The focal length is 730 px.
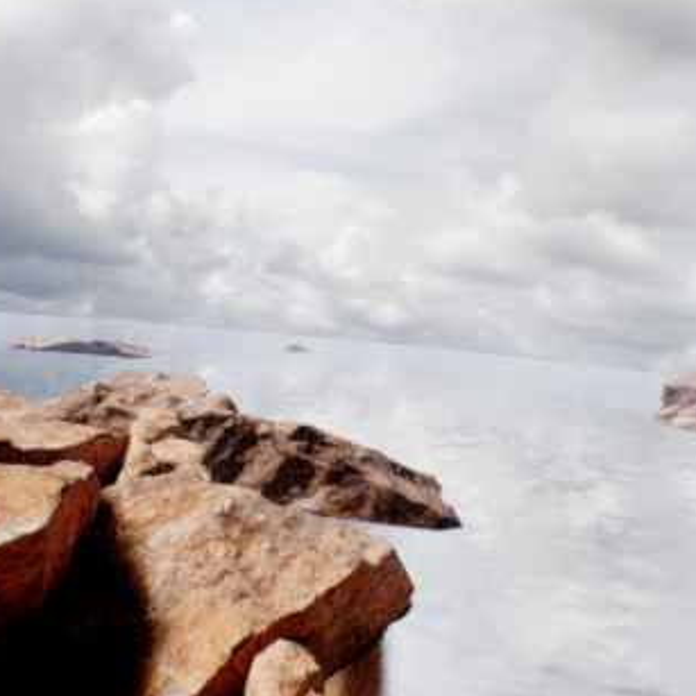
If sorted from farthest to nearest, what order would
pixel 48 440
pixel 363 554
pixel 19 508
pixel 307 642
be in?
pixel 48 440 > pixel 363 554 > pixel 307 642 > pixel 19 508

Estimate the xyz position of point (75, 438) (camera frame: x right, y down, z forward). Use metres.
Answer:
(-29.38, 9.57, 75.62)

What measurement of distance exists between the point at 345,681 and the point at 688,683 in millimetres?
26029

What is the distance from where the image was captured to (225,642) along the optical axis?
4488 centimetres

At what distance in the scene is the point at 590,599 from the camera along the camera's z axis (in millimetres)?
74346

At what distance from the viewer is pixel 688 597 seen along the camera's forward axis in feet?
258

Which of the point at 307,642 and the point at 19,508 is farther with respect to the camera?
the point at 307,642

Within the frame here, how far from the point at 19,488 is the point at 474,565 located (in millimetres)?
48821

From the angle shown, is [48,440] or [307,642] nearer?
[307,642]

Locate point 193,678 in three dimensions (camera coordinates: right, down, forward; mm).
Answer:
(-9248, 18781, 43265)

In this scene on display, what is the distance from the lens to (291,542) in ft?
192

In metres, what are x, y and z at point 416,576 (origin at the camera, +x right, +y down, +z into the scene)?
(5.72, 21.52, 73.82)

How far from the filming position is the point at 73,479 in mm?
49590

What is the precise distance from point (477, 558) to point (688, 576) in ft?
73.5

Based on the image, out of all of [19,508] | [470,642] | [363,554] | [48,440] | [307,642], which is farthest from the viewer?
[48,440]

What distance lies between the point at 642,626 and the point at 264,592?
36249 millimetres

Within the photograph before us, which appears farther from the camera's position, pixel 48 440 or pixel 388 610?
pixel 48 440

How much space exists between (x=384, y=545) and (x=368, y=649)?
24.3ft

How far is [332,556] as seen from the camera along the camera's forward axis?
5582cm

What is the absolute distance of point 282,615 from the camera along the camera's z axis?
4684 cm

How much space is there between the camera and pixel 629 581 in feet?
265

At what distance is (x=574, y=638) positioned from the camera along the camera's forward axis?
2564 inches

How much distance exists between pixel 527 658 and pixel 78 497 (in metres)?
35.8
